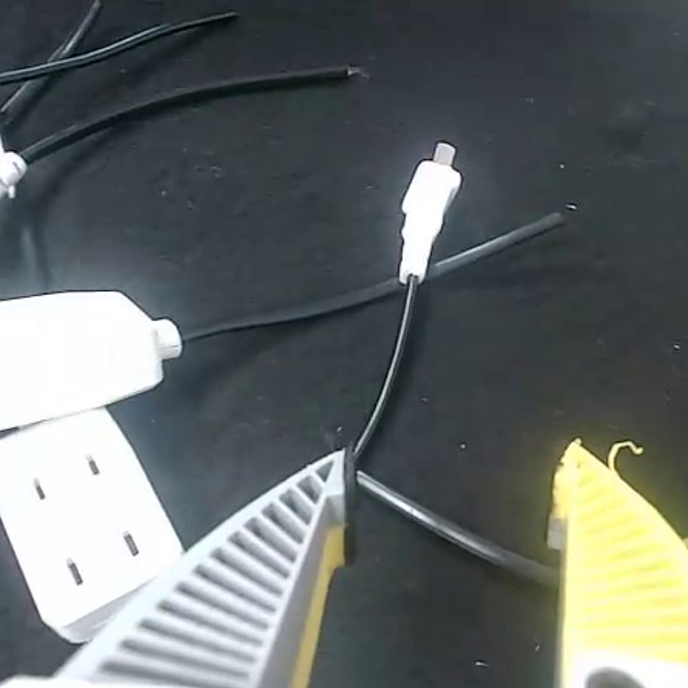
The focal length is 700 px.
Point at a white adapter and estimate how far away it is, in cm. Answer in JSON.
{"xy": [42, 363], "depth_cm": 15.6}
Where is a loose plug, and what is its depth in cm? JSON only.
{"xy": [431, 192], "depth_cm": 22.9}
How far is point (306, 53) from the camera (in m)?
0.276
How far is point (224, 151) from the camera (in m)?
0.243
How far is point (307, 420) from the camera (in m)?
0.197
